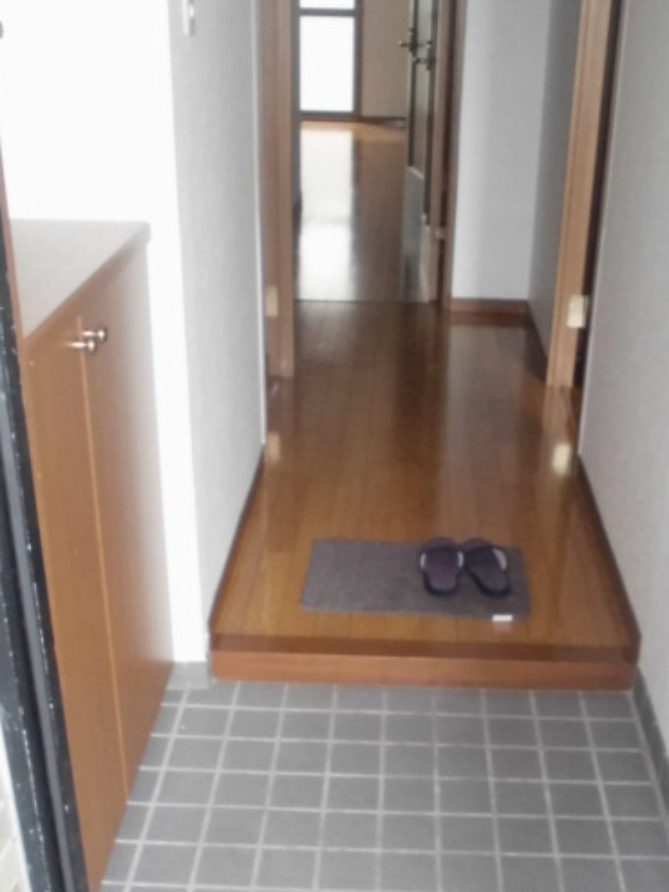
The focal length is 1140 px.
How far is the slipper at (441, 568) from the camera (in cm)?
264.4
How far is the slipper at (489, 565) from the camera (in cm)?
264.6
